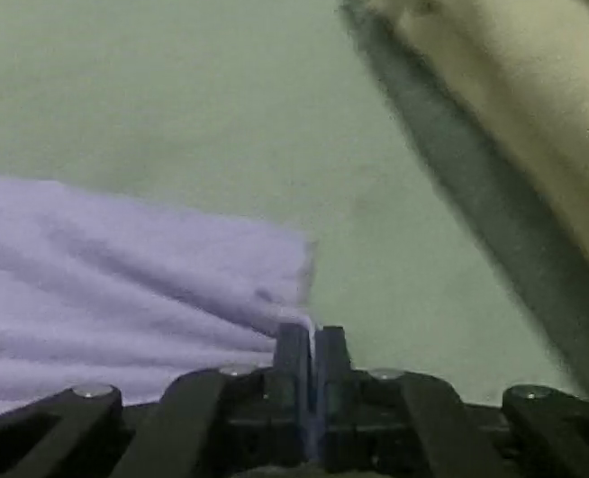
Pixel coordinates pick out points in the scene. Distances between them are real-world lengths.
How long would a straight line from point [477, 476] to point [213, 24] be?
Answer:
Roughly 0.222m.
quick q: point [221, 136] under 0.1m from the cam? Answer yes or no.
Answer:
No.
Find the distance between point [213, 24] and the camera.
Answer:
Roughly 0.255m.
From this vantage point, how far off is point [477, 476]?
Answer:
Roughly 0.070m.
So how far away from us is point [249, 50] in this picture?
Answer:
Roughly 0.248m.
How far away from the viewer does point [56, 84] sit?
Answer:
Roughly 0.221m.
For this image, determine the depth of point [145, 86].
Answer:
Roughly 0.228m.
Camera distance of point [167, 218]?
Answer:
Roughly 0.191m.
